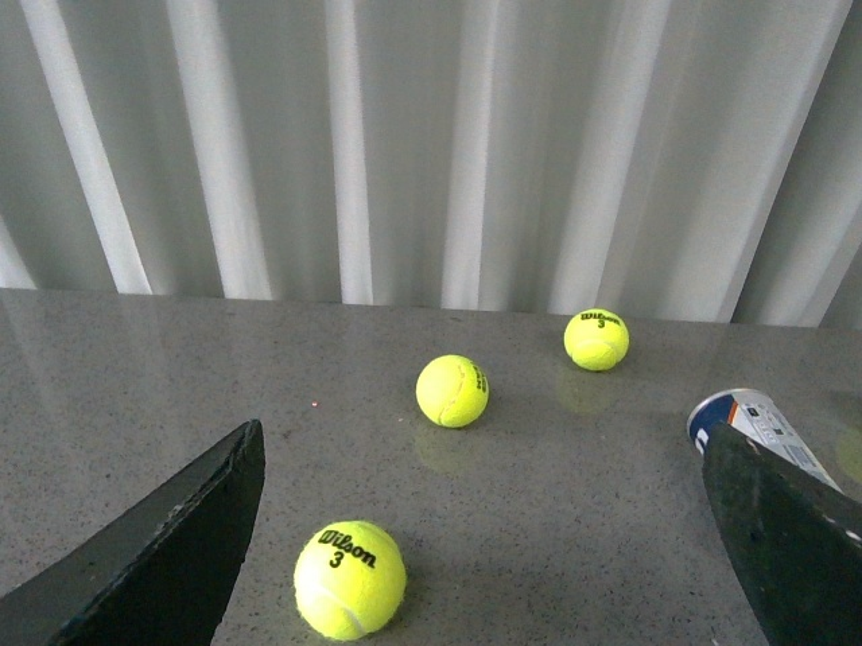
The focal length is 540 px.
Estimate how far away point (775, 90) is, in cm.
56.0
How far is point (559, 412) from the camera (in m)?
0.536
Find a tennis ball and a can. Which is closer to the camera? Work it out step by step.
Tennis ball: pixel (348, 575), depth: about 30.7 cm
Can: pixel (746, 409), depth: about 43.1 cm
Comparison: 30.7 < 43.1
Closer to the camera: tennis ball
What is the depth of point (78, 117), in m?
0.569
